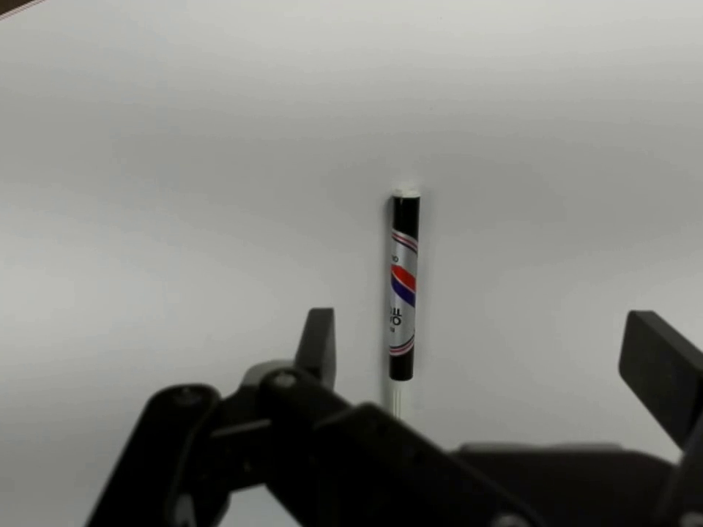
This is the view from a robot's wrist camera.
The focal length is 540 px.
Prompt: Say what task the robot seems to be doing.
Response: Picking up a marker

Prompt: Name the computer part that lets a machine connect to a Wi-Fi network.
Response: Wireless network adapter

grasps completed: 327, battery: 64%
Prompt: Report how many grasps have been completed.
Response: 327 grasps have been completed.

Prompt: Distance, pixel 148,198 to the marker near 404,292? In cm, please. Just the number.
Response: 16.1

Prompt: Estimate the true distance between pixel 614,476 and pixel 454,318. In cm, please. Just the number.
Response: 24.2

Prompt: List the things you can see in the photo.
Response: A marker lies on a pale surface, with a black gripper along the bottom and right edges.

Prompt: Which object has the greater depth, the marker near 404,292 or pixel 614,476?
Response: marker near 404,292

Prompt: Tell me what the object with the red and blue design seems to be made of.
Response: It seems to be made mostly of plastic.

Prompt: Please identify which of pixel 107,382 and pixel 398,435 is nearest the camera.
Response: pixel 398,435

